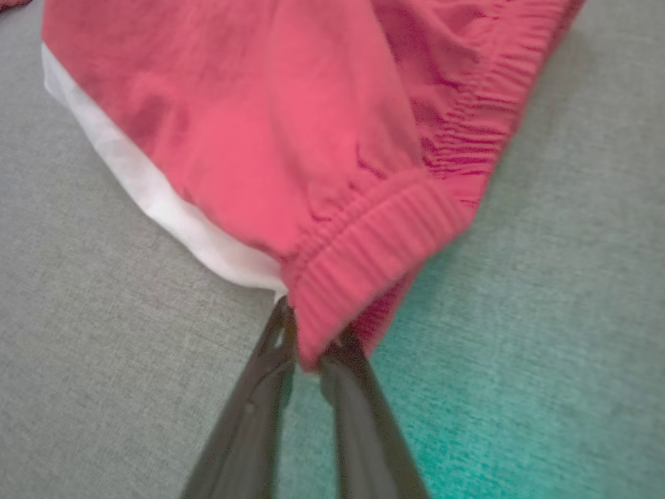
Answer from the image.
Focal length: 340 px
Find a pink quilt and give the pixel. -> Not in the image
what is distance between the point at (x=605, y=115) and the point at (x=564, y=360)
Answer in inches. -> 3.7 in
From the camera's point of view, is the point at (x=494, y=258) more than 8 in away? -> Nope
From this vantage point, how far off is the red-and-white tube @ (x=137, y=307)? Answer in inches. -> No red-and-white tube in this image
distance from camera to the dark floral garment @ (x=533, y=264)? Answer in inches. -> Not visible
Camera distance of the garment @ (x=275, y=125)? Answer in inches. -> 4.2 in
